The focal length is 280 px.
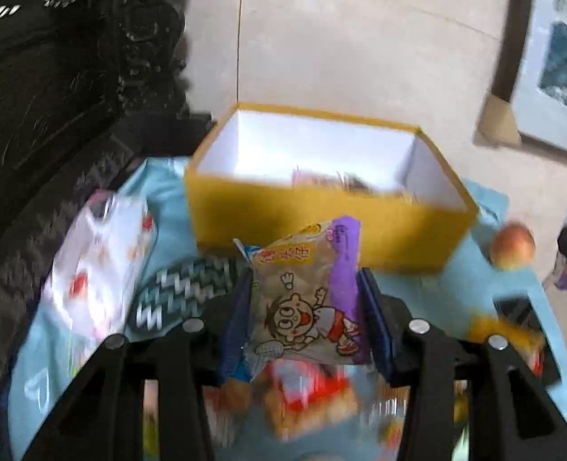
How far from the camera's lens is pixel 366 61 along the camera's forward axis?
1.242 feet

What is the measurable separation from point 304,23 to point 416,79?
21.6cm

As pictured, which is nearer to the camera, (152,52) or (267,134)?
(152,52)

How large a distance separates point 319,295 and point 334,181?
34.4cm

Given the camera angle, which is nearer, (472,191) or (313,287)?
(313,287)

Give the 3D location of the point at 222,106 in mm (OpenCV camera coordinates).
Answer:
(-114, -223, 457)

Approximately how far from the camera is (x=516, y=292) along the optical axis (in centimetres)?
29.8

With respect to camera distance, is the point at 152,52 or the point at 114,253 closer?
the point at 114,253

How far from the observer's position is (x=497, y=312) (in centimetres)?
28.0

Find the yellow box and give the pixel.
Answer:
(328, 213)

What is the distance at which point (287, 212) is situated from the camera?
272mm

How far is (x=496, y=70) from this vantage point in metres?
0.333

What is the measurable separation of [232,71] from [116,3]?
0.245 meters

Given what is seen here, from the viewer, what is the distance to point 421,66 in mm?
368

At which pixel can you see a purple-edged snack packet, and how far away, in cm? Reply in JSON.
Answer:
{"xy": [308, 304], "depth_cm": 10.3}

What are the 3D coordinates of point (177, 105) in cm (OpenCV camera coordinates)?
(-17.0, -19.2, 37.9)

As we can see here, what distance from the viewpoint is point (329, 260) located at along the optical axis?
112 millimetres

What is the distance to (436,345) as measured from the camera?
0.214 ft

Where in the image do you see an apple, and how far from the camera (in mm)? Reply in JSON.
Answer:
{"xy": [513, 245], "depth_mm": 294}

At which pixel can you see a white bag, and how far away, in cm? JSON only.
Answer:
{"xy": [100, 260], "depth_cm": 25.0}

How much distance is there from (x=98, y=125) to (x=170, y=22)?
0.197 m

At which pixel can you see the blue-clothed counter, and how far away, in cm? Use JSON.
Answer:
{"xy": [480, 277], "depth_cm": 32.8}
